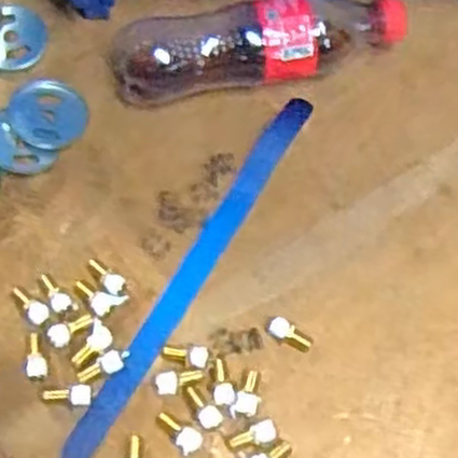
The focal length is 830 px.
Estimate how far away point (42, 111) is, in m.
0.55
